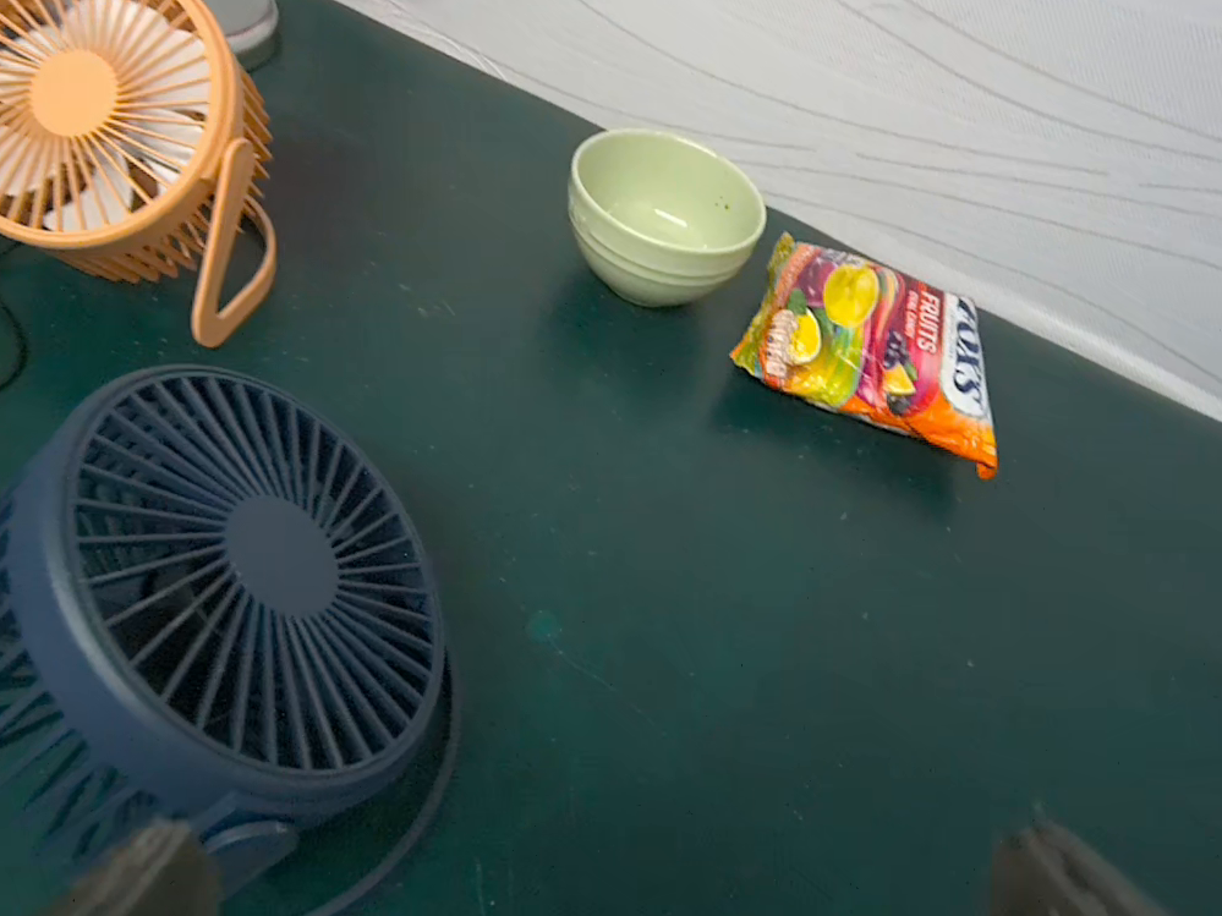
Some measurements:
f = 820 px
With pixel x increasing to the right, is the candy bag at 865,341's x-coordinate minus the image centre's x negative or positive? positive
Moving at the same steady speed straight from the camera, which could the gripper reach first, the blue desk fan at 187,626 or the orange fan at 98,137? the blue desk fan
